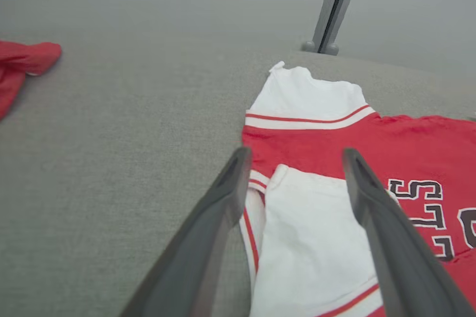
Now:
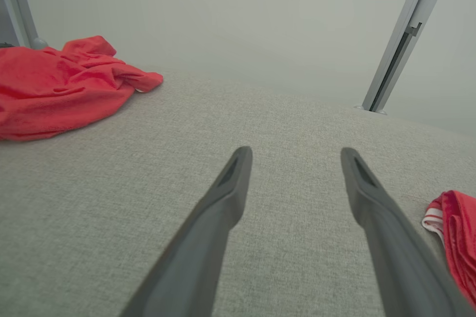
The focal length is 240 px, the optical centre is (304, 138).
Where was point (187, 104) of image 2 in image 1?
[98, 82]
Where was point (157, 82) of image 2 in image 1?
[53, 58]
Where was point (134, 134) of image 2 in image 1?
[38, 138]
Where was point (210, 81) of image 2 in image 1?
[122, 43]
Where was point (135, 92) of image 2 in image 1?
[27, 77]
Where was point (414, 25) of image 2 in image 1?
out of view
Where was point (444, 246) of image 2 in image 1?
hidden
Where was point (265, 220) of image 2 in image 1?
hidden
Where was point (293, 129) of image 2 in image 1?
[232, 95]
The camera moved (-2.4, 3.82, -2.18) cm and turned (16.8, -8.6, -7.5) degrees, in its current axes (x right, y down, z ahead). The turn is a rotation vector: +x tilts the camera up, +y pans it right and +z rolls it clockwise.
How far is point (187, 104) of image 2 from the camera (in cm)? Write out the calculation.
Same point in image 1: (98, 82)
Lens distortion: too large to triangulate
Depth ≈ 31.5 cm
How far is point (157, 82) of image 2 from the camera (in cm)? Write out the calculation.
Same point in image 1: (53, 58)
Lens distortion: too large to triangulate
Depth ≈ 33.3 cm
